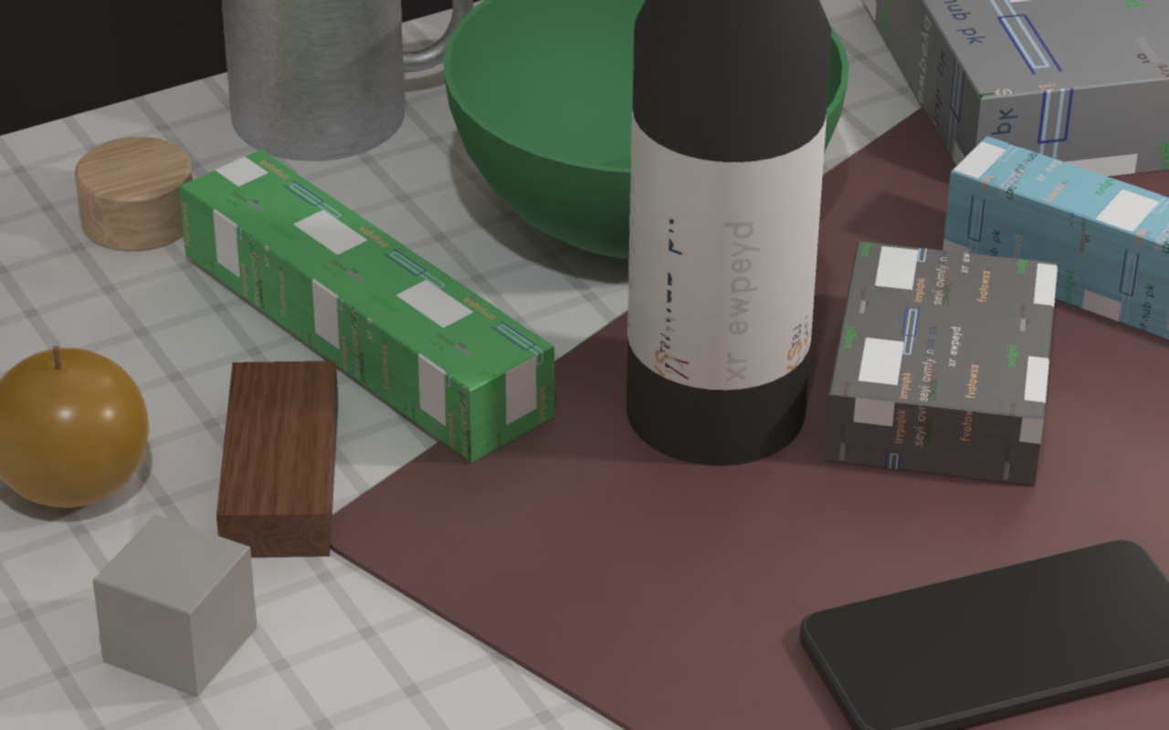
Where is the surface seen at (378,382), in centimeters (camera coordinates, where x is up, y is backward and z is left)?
(-0.8, -121.0, 8.7)

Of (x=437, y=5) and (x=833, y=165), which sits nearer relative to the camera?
(x=833, y=165)

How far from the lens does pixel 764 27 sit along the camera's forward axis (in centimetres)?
106.4

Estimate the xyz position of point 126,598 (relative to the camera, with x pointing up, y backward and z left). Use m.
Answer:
(-0.087, -1.060, 0.170)

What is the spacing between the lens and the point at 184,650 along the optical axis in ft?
3.484

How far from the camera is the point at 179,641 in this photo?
1.061 meters

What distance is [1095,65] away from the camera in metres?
1.333

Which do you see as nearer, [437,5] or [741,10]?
[741,10]

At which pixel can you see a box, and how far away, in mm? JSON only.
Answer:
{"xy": [942, 363], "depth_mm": 1177}

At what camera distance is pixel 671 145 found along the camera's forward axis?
3.589ft

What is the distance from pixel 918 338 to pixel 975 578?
12.3 cm

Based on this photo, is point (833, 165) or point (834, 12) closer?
point (833, 165)

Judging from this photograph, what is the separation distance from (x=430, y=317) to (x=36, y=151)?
0.276 m

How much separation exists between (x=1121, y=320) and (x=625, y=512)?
25.6cm

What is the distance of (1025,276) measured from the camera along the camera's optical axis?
1.227 m

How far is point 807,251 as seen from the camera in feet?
3.730

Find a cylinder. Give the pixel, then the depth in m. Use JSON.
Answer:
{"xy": [132, 192], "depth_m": 1.290}

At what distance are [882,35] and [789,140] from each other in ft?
1.242

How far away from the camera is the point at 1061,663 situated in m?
1.076
